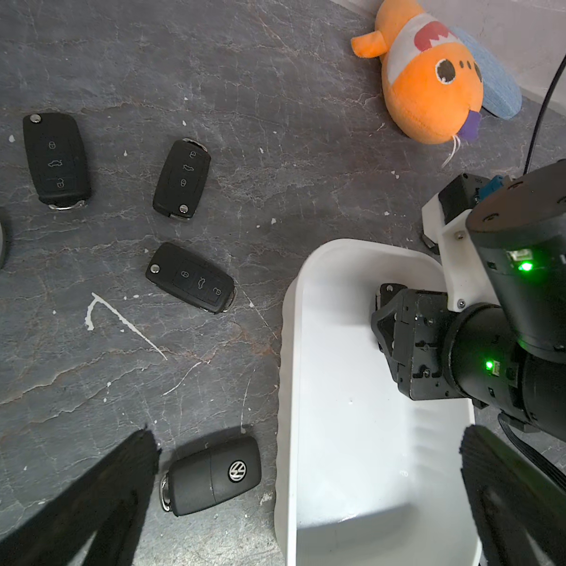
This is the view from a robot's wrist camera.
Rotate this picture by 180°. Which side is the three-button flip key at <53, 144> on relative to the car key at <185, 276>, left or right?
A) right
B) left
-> A) right
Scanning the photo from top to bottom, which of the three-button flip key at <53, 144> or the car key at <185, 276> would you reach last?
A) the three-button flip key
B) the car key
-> B) the car key
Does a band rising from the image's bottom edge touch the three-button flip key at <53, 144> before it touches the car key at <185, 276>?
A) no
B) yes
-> A) no
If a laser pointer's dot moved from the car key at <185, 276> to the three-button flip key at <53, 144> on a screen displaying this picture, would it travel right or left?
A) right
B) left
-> B) left
